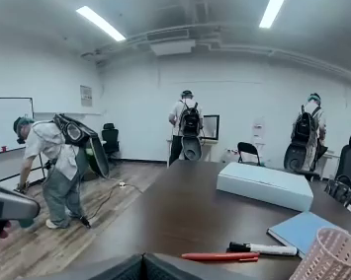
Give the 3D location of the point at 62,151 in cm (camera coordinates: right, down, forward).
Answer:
(-105.8, 5.7, 118.3)

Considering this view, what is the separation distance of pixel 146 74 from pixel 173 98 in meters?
1.01

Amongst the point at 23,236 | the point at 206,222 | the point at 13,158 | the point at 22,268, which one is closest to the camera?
the point at 206,222

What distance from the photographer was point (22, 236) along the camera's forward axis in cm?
81.8

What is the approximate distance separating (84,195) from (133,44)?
3.61 m

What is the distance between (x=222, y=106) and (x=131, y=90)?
7.936 ft

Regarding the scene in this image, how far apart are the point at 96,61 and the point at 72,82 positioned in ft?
4.19

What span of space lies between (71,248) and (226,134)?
143.70 inches

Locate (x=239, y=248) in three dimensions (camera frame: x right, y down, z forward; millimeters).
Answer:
(130, 190, 227)

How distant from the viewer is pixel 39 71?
232.4 centimetres

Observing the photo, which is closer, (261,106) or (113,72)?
(261,106)

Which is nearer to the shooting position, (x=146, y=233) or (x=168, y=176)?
(x=146, y=233)

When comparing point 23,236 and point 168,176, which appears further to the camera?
point 23,236

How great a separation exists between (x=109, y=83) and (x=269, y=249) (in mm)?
5008

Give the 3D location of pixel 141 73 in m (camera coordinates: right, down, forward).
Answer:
(-0.883, -1.865, 4.068)

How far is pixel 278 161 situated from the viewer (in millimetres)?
3352

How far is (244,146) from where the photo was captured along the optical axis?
263.1cm

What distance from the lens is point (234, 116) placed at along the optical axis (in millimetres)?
3592

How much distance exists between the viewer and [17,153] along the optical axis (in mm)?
1740

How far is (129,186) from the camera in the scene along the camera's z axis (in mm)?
2473

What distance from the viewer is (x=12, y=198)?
0.317 feet

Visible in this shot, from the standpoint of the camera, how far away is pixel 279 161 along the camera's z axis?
334.6cm

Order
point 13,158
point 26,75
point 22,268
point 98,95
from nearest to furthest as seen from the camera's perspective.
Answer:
1. point 22,268
2. point 13,158
3. point 26,75
4. point 98,95
